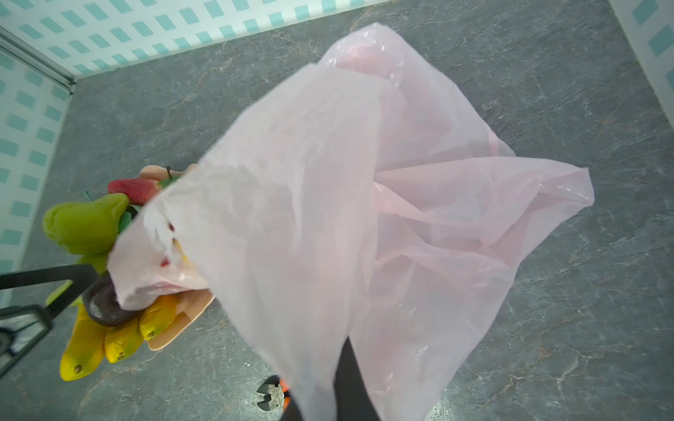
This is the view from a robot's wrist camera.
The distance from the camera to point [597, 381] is 10.3 in.
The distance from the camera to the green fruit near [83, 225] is 10.7 in.
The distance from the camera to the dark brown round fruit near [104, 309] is 10.0 in.
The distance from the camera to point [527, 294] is 11.6 in.
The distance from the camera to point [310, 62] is 18.0 in.
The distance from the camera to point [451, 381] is 11.3 in.
